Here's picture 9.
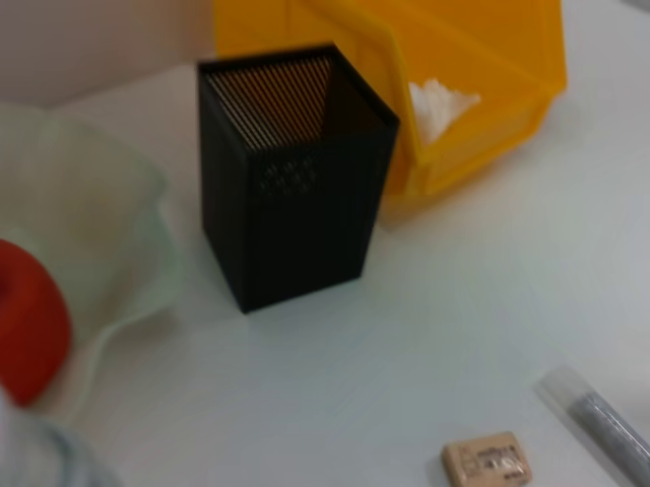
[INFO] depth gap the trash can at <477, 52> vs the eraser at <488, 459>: 15 cm
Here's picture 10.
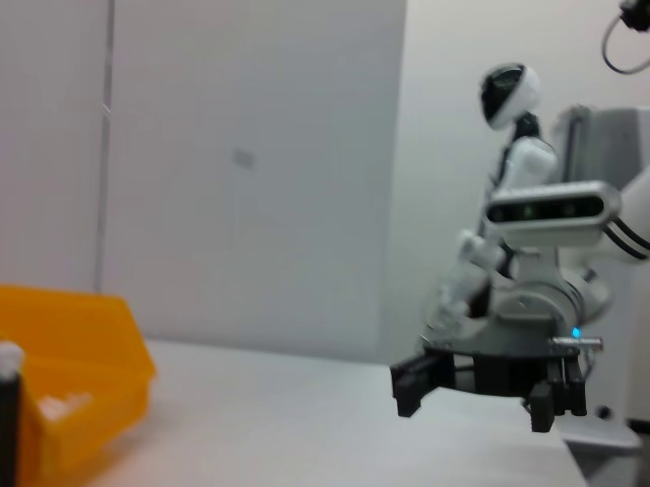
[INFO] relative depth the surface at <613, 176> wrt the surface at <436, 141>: -60 cm
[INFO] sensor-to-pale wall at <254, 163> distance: 83 cm
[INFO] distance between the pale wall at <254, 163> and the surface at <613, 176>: 132 cm
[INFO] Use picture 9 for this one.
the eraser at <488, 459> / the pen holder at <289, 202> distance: 14 cm
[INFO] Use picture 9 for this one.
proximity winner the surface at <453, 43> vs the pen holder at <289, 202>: the pen holder at <289, 202>
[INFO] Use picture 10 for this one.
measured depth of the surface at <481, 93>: 194 cm
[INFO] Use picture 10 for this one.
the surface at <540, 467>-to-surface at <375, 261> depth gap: 30 cm
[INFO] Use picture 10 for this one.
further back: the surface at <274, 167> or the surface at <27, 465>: the surface at <274, 167>
